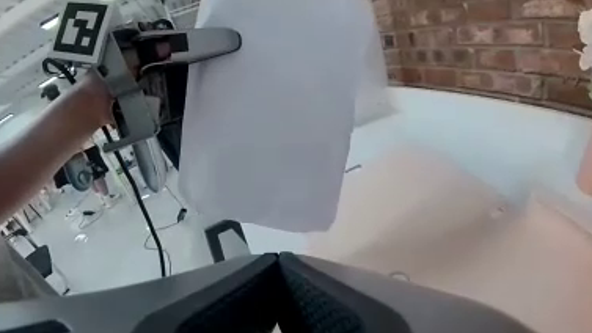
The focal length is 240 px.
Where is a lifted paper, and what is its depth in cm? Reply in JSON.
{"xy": [270, 99], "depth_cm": 25.0}
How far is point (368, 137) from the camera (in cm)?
62.8
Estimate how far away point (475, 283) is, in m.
0.21
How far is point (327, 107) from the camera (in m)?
0.25
